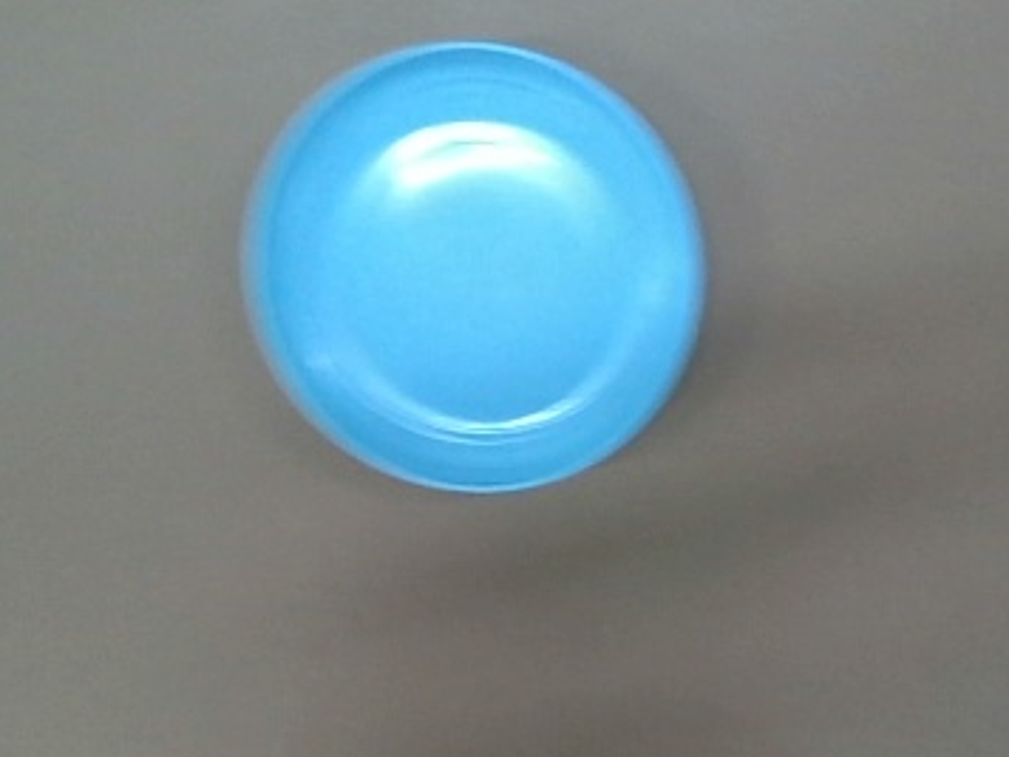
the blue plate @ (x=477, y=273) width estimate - 203 millimetres
